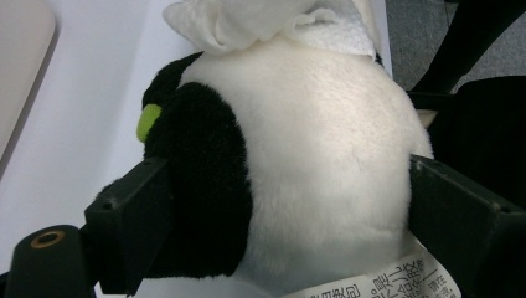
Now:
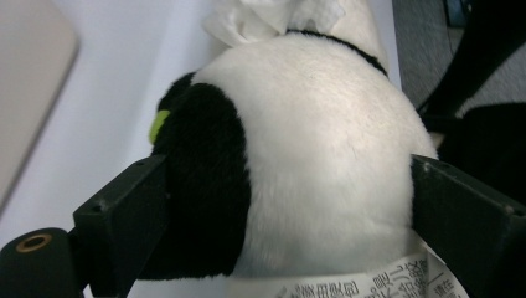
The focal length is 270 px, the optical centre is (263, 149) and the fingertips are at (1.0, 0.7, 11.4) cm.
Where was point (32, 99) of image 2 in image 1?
[12, 86]
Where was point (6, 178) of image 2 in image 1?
out of view
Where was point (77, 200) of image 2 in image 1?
[65, 192]
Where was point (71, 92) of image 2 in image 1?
[53, 78]
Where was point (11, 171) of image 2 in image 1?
out of view
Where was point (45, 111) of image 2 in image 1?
[26, 99]
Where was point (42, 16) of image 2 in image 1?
out of view
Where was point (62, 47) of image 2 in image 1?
[40, 29]
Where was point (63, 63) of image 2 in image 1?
[43, 47]
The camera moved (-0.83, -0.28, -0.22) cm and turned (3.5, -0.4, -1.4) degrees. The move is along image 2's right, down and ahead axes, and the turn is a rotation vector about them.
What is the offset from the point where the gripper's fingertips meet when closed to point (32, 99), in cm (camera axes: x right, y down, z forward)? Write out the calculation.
Match in image 1: (12, 86)
Lens distortion: small
Without the rotation = (12, 86) rotated by (-3.5, 0.4, 1.4) degrees = (20, 98)
Parallax in x = 20 - 32 = -12 px
Pixels from centre = 20 - 263 = -243 px
Depth = (focal length × move right - pixels from centre × move ahead) / parallax = (270 × (-0.83) - (-243) × (-0.22)) / (-12) = (-224.1 - 53.46) / (-12) = -277.56 / (-12) = 23.1 cm
Right of the camera ≈ -19.9 cm
Down from the camera ≈ -4.3 cm
Offset = (right, down, depth) - fingertips = (-19.9, -4.3, 23.1) - (1.0, 0.7, 11.4) = (-20.9, -5.0, 11.7) cm
Would closing now pinch that exact spot? no
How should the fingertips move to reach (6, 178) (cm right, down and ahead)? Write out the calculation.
Match in image 1: out of view, so can't triangulate
Depth by eye ≈ 21.9 cm
Right of the camera ≈ -21.0 cm
Down from the camera ≈ 2.4 cm
Offset = (right, down, depth) - fingertips = (-21.0, 2.4, 21.9) - (1.0, 0.7, 11.4) = (-22.0, 1.7, 10.5) cm
Would closing now pinch that exact spot? no
